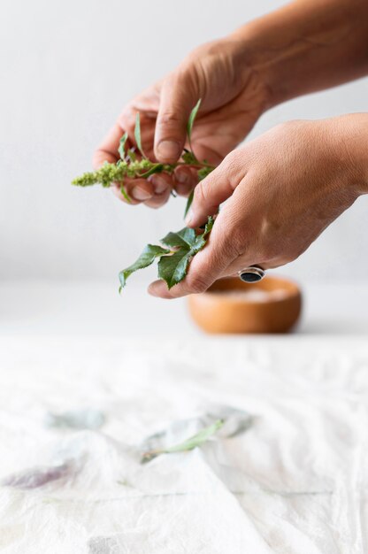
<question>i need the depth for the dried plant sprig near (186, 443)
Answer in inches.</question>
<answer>32.6 in</answer>
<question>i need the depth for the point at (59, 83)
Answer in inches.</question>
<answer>57.2 in</answer>
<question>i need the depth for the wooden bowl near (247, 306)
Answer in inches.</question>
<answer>47.9 in</answer>
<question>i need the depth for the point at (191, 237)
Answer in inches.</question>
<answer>30.6 in</answer>
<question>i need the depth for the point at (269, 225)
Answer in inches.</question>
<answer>29.1 in</answer>
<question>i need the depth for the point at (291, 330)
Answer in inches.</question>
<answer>50.4 in</answer>
